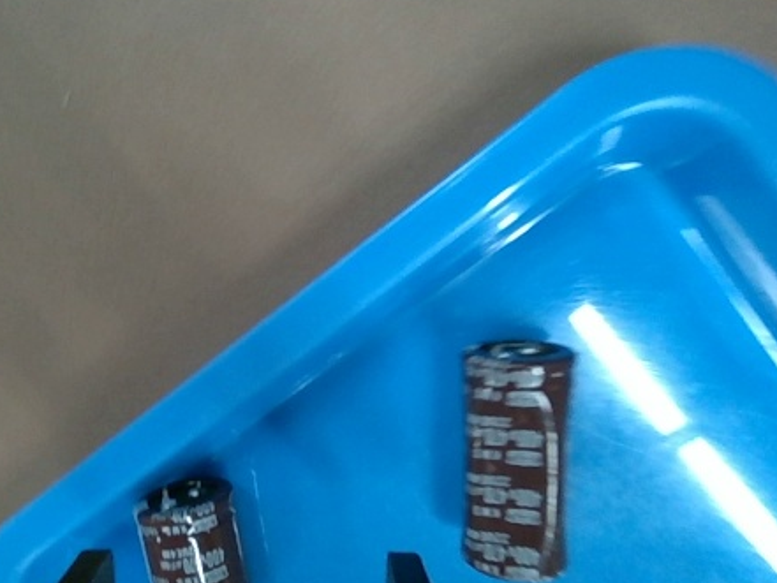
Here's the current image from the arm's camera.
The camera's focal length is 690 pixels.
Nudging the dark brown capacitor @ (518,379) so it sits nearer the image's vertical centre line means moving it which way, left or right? left
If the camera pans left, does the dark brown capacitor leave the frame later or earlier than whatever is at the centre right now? earlier
